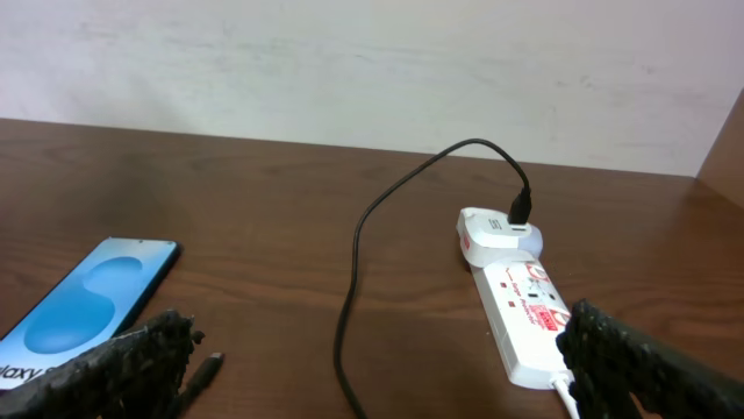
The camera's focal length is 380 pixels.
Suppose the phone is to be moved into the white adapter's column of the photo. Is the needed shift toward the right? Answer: yes
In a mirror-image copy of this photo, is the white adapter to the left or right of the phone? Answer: left
